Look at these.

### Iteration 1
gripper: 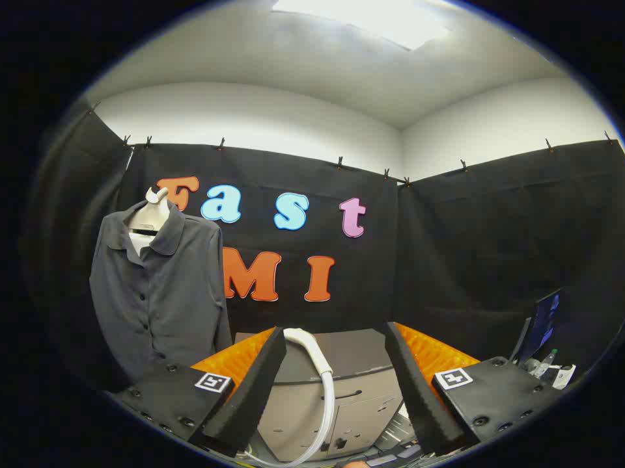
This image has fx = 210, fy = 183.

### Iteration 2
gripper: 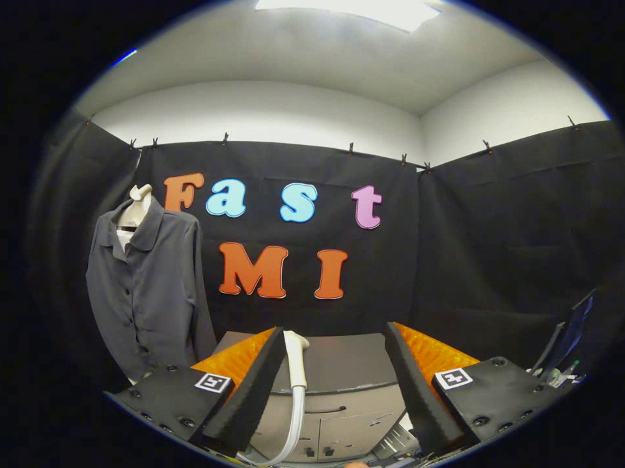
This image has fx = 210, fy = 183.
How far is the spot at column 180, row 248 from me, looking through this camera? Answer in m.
0.5
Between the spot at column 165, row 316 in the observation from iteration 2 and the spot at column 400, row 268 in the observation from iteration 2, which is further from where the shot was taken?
spot at column 400, row 268 in the observation from iteration 2
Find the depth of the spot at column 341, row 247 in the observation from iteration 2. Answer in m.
1.2
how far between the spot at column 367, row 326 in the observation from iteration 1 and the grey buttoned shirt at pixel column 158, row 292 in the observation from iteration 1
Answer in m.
1.4
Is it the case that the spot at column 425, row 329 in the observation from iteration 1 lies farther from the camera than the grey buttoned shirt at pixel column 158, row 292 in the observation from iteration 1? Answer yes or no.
yes
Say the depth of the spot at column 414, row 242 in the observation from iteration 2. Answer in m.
1.3
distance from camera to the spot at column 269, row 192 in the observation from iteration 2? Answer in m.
1.2
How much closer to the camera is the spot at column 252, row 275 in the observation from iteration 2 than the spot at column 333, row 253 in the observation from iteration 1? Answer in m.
0.2
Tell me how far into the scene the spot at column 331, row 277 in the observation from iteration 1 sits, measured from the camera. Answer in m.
1.3
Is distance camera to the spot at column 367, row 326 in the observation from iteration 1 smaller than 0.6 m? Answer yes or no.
no
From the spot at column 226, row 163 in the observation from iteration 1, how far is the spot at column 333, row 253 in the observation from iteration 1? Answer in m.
1.0
